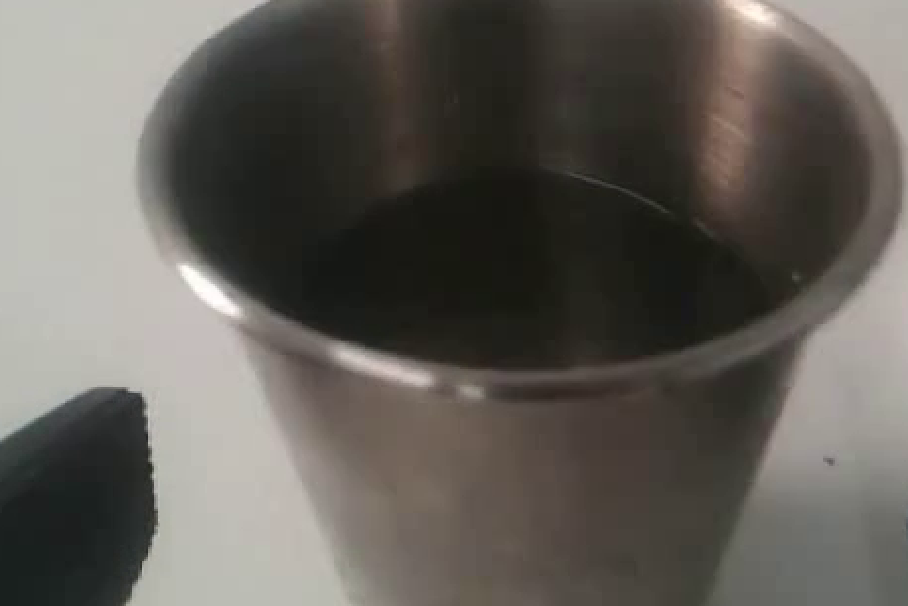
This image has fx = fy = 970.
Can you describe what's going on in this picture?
A metal cup with a rolled rim and tapered sides stands on a pale, plain surface, seen from above at an angle. It seems to hold some dark-looking liquid. A dark, ridged-edged piece pokes in at the lower left, probably part of the gripper.
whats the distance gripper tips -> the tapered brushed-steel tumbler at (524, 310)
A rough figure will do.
0.05 m
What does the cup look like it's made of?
Metal, probably stainless steel
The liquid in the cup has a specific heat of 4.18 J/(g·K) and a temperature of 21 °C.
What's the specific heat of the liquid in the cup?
The liquid's specific heat is 4.18 J/(g·K).
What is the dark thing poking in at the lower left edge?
Probably a gripper finger
